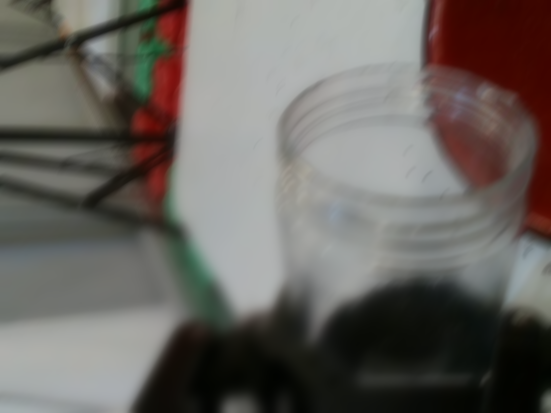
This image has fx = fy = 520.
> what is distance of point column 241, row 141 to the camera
about 531 millimeters
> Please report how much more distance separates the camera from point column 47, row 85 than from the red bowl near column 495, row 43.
about 1657 millimeters
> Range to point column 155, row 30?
about 1041 millimeters
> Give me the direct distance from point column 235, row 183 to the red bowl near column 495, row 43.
about 364 millimeters
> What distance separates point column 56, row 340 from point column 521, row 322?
about 763 millimeters
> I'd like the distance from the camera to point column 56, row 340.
about 773 millimeters
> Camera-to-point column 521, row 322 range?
about 136 millimeters
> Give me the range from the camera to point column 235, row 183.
about 548 millimeters
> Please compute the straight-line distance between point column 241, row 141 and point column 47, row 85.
about 1590 millimeters
